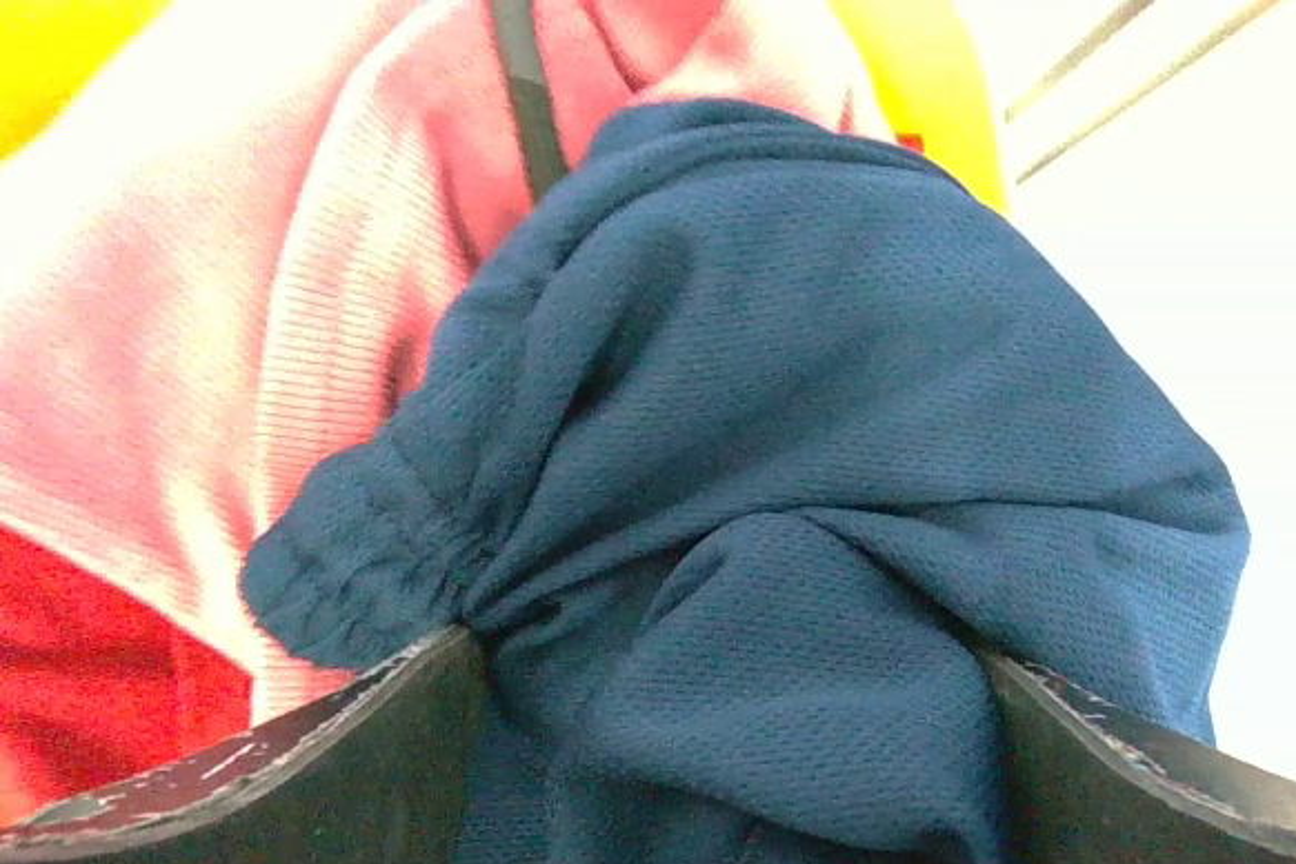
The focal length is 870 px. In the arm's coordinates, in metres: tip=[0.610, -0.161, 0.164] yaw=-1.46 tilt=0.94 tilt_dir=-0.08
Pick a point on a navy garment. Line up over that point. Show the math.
Navy garment: pixel (763, 420)
Spot straight below the gripper: (709, 655)
Offset right in the picture ≈ 0.002 m
Offset up in the picture ≈ 0.035 m
Picture right, in the arm's axes = (cos(yaw), sin(yaw)) = (cos(-1.46), sin(-1.46)) = (0.111, -0.994)
Picture up, in the arm's axes = (-sin(yaw), cos(yaw)) = (0.994, 0.111)
Move = offset right * picture right + offset up * picture up = 0.002 * (0.111, -0.994) + 0.035 * (0.994, 0.111) = (0.035, 0.002) m
New position = tip + move = (0.610, -0.161) + (0.035, 0.002) = (0.645, -0.159) m
Distance to move = sqrt(0.035^2 + 0.002^2) = 0.035 m
Lined up before moving (within 0.02 m)? 0.035 >= 0.02, so no
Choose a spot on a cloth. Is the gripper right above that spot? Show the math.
Cloth: pixel (245, 227)
Spot straight below the gripper: (709, 655)
Offset right in the picture ≈ -0.077 m
Offset up in the picture ≈ 0.072 m
Picture right, in the arm's axes = (cos(yaw), sin(yaw)) = (cos(-1.46), sin(-1.46)) = (0.111, -0.994)
Picture up, in the arm's axes = (-sin(yaw), cos(yaw)) = (0.994, 0.111)
Move = offset right * picture right + offset up * picture up = -0.077 * (0.111, -0.994) + 0.072 * (0.994, 0.111) = (0.063, 0.085) m
New position = tip + move = (0.610, -0.161) + (0.063, 0.085) = (0.673, -0.076) m
Distance to move = sqrt(0.063^2 + 0.085^2) = 0.106 m
Lined up (within 0.02 m)? 0.106 >= 0.02, so no
